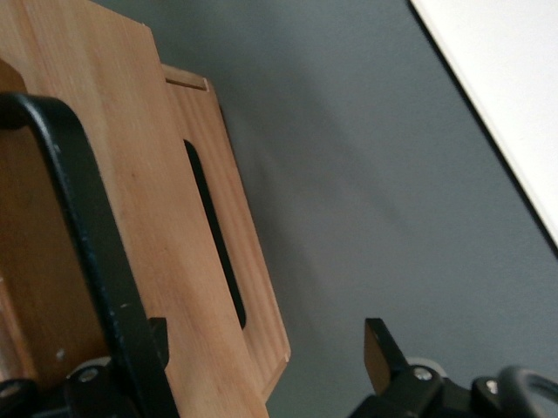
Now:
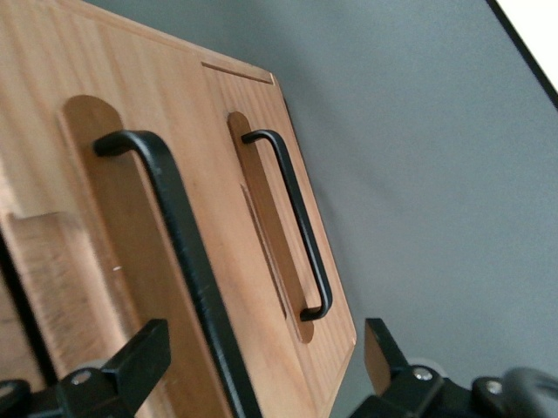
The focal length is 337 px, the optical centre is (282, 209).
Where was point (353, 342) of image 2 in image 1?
[285, 359]
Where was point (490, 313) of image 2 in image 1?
[420, 330]
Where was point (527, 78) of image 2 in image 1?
[452, 95]
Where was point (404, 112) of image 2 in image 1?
[336, 124]
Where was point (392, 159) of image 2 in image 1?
[325, 172]
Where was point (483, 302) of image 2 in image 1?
[414, 320]
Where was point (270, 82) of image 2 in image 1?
[203, 88]
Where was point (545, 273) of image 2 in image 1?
[471, 291]
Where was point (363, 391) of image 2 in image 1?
[299, 409]
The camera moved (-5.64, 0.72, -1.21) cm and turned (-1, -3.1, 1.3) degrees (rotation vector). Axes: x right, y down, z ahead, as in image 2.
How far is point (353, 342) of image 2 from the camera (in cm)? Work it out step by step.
Same point in image 1: (285, 359)
Lens distortion: small
With the camera's turn undone = (285, 359) rotated by (1, 3.1, -1.3) degrees = (306, 352)
Parallax in x = 306 - 353 = -47 px
Pixels from centre = 306 - 282 = 24 px
Depth = (focal length * move right - pixels from centre * move ahead) / parallax = (337 * (-5.64) - 24 * (-1.21)) / (-47) = (-1900.68 - (-29.04)) / (-47) = -1871.64 / (-47) = 39.8 cm
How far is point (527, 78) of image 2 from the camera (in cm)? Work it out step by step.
Same point in image 1: (452, 95)
Lens distortion: small
With the camera's turn undone = (452, 95) rotated by (1, 3.1, -1.3) degrees = (474, 81)
Parallax in x = 474 - 527 = -53 px
Pixels from centre = 474 - 282 = 192 px
Depth = (focal length * move right - pixels from centre * move ahead) / parallax = (337 * (-5.64) - 192 * (-1.21)) / (-53) = (-1900.68 - (-232.32)) / (-53) = -1668.36 / (-53) = 31.5 cm
